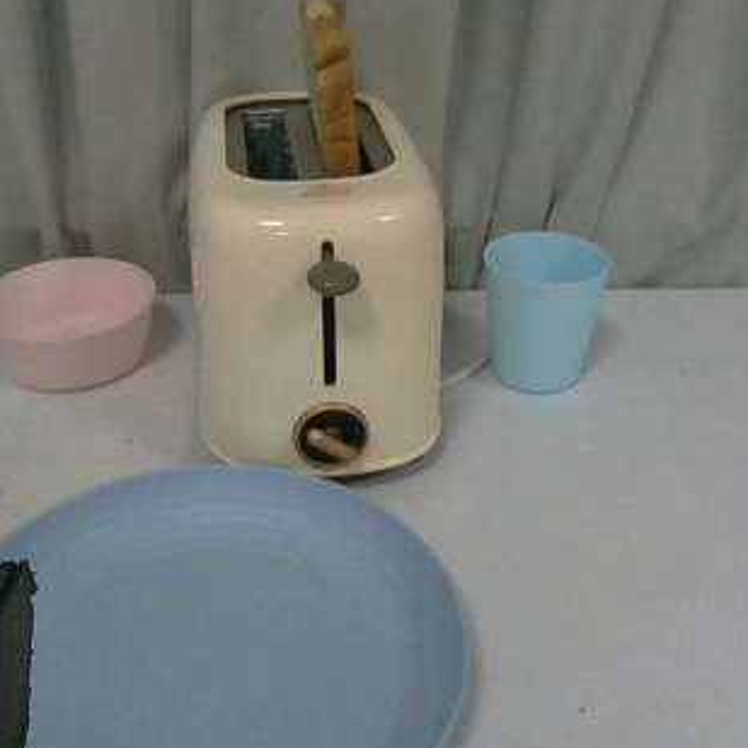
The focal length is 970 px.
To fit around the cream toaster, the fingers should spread 4.9 in.
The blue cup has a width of 2.7 in.
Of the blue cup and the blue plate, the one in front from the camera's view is the blue plate.
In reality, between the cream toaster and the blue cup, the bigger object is the cream toaster.
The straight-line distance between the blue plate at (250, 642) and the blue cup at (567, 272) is 13.0 in.
